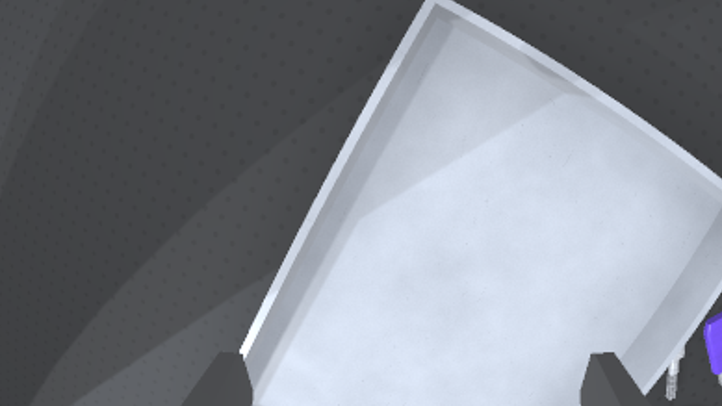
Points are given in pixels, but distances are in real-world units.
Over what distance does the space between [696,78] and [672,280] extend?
102mm

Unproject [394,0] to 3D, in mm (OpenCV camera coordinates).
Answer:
(14, -93, 210)

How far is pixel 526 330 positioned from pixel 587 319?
32 mm

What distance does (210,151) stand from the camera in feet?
0.789

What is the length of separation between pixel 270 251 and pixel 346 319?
0.170 feet

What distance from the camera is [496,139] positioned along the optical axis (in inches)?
8.34

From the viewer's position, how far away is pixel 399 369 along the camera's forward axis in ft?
0.798

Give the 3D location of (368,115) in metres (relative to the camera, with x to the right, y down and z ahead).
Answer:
(0.003, -0.034, 0.187)

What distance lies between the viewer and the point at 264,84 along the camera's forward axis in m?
0.229

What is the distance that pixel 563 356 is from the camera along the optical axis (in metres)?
0.226

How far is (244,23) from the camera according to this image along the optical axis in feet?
0.737

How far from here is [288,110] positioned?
22.9 cm

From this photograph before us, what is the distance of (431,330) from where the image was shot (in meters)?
0.236

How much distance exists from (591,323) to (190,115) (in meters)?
0.230
